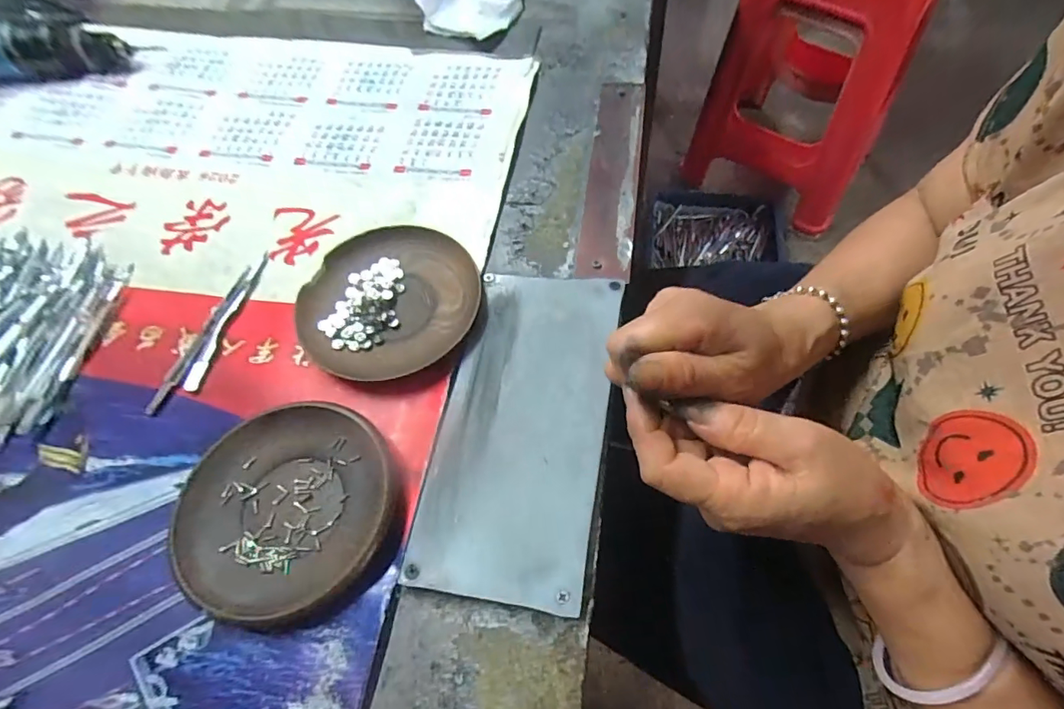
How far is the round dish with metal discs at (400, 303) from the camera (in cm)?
33.1
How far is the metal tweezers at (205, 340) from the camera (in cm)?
33.0
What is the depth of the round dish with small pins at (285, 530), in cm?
27.4
